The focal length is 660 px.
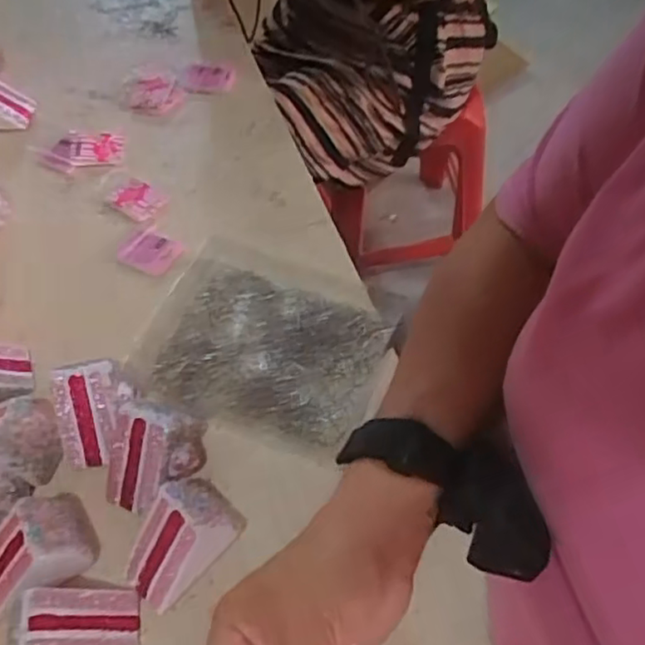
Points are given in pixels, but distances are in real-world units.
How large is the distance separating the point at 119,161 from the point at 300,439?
443mm

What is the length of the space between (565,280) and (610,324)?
33 mm

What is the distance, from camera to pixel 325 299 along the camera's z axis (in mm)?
684

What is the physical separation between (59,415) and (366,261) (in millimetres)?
1224

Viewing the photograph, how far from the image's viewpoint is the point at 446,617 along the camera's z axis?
534 millimetres

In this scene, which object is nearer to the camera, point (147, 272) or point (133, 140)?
point (147, 272)

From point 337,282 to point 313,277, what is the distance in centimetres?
2.7

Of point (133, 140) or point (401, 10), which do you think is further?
point (401, 10)

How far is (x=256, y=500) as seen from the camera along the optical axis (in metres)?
0.568

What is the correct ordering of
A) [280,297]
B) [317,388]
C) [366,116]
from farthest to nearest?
[366,116] → [280,297] → [317,388]

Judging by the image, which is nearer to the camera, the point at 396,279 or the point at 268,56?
the point at 268,56

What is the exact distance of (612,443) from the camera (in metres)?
0.270

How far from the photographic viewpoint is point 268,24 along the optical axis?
5.137 feet

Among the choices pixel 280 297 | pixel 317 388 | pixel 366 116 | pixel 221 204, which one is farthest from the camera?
pixel 366 116

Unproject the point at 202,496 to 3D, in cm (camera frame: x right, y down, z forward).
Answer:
(-9.4, 13.7, 51.8)

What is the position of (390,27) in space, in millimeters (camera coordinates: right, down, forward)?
(125, -544, 1221)

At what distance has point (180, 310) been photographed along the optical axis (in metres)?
0.671

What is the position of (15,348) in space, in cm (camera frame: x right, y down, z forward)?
(-29.5, 2.5, 63.6)

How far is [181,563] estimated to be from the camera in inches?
19.34

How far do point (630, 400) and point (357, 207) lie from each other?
127.7 cm

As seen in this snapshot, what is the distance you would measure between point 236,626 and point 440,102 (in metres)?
1.190

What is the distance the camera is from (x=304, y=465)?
1.898 feet

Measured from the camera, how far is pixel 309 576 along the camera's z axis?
0.899 ft
